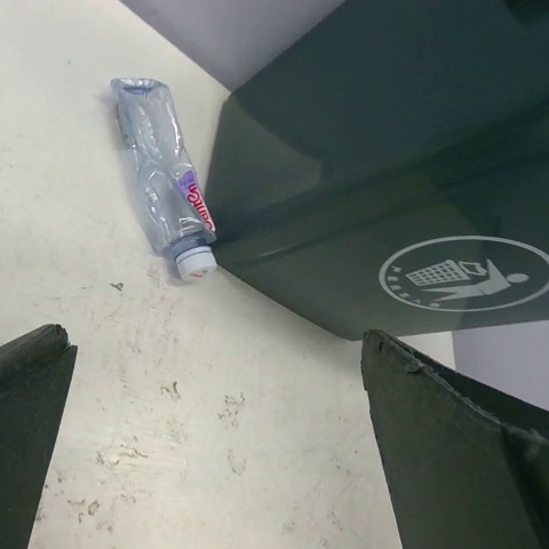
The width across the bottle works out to 6 centimeters.
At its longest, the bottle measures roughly 17 centimeters.
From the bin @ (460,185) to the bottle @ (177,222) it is 22 centimeters.
